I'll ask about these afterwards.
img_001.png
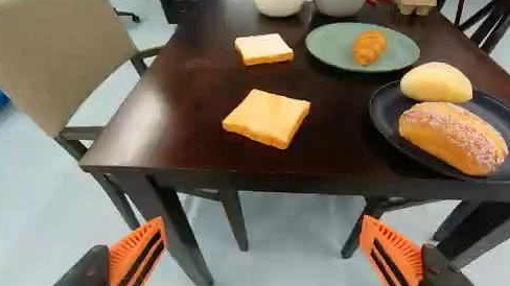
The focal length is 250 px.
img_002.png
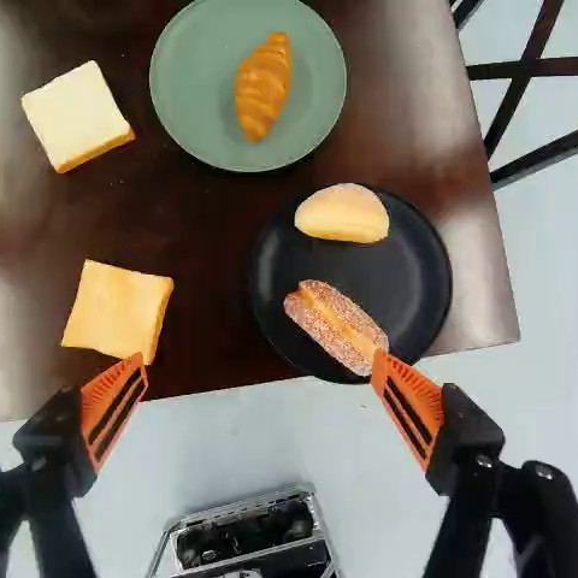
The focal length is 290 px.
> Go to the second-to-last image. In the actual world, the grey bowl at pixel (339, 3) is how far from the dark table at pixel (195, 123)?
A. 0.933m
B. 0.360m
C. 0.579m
C
